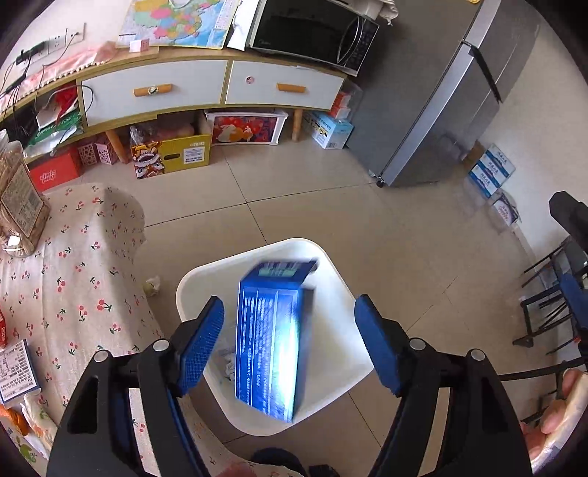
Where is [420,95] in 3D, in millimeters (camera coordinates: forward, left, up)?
(643, -521, 582)

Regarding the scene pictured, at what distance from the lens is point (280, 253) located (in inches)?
13.21

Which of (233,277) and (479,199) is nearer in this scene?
(233,277)

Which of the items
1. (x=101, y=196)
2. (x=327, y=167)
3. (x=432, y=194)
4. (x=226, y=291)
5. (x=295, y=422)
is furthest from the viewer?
(x=432, y=194)

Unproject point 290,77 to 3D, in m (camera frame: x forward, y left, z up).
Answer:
(0.665, -0.004, 0.600)

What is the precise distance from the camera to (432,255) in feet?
2.783

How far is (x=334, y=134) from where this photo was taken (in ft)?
3.257

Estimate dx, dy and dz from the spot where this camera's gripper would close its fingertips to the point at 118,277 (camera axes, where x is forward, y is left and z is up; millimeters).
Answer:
(65, 188, -4)

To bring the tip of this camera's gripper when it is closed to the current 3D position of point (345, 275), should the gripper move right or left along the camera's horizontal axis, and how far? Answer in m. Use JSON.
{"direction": "right", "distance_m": 0.169}

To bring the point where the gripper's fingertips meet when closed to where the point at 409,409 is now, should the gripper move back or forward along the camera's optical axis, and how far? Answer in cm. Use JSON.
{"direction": "back", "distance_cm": 8.8}

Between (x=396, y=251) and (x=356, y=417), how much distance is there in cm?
59.7

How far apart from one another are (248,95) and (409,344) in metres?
0.840

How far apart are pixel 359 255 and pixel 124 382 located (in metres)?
0.731

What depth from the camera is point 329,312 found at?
35.6 centimetres

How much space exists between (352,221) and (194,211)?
547 millimetres

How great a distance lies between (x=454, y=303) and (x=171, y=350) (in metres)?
1.011

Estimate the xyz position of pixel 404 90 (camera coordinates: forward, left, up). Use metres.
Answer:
(0.692, -0.476, 0.635)

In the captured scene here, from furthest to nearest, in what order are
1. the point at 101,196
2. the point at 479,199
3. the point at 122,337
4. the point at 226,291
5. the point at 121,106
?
1. the point at 479,199
2. the point at 121,106
3. the point at 226,291
4. the point at 101,196
5. the point at 122,337

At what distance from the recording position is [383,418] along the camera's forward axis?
0.439 metres

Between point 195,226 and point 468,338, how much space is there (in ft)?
3.605

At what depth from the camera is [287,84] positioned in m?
0.687

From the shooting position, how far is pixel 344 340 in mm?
339

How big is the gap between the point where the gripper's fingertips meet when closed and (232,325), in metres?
0.361

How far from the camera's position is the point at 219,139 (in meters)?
0.821

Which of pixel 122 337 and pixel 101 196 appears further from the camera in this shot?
pixel 101 196

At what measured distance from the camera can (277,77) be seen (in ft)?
2.118

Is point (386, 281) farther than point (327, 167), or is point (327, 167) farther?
point (327, 167)
